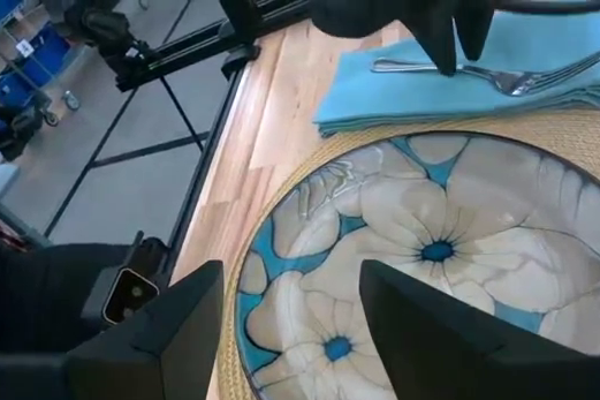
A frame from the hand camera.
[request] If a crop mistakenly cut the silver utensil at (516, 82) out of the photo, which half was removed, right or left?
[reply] right
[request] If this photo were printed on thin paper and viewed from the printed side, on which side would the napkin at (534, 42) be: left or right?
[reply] right
